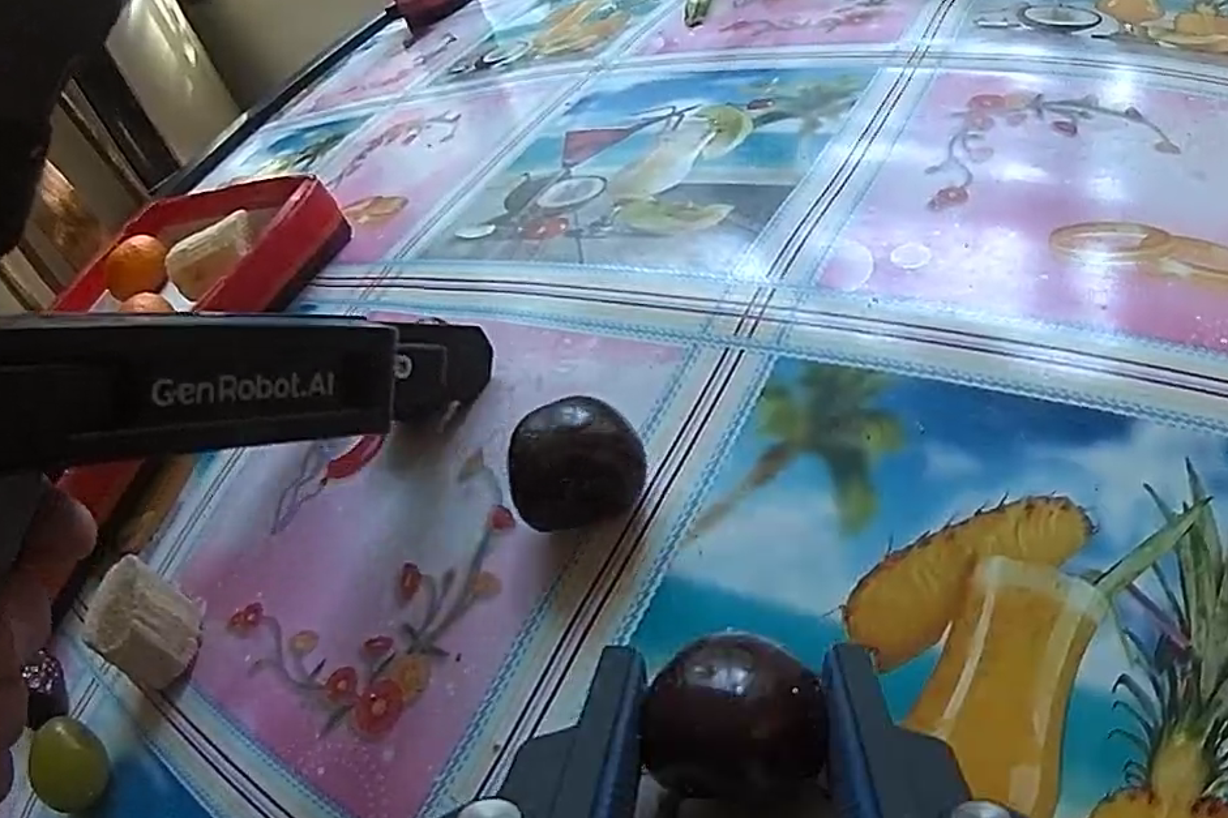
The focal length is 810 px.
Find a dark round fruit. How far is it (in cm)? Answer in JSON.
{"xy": [574, 462], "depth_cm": 15.0}
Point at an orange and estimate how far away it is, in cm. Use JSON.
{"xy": [138, 256], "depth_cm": 30.5}
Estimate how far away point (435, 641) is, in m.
0.154
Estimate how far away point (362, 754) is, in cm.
14.2
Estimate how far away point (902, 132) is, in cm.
22.3
